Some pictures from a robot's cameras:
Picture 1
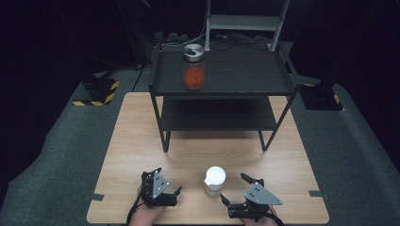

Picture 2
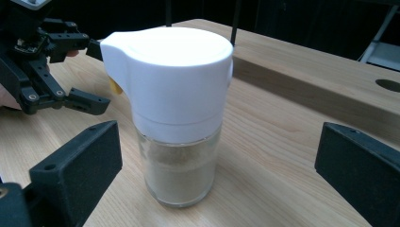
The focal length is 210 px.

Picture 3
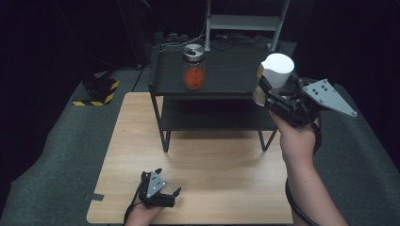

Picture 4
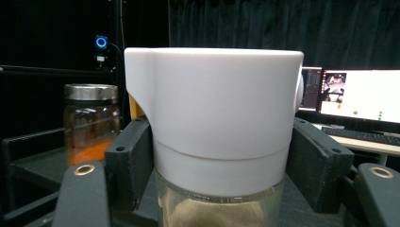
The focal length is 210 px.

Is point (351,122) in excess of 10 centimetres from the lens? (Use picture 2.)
yes
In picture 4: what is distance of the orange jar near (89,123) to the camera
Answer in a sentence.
The z-distance from the camera to the orange jar near (89,123) is 20.1 centimetres.
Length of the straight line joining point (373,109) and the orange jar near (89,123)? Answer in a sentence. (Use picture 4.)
From point (373,109) to the orange jar near (89,123) it is 167.2 centimetres.
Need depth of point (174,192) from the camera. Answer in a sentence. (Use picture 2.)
Relative to the camera, point (174,192) sits at a depth of 19.0 centimetres.
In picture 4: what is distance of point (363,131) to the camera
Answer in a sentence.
The picture puts point (363,131) at a depth of 144.5 centimetres.
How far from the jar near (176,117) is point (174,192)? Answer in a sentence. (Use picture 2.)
Measured point to point, point (174,192) and the jar near (176,117) are 8.6 centimetres apart.
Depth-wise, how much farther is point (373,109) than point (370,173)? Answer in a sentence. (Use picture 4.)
The front-to-back separation from point (370,173) back to point (373,109) is 126.3 centimetres.
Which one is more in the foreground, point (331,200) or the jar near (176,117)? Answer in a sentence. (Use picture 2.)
When point (331,200) and the jar near (176,117) are compared by distance to the camera, the closer is the jar near (176,117).
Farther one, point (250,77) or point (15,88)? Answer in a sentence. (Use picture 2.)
Of point (250,77) and point (15,88), the camera is farther from point (250,77).
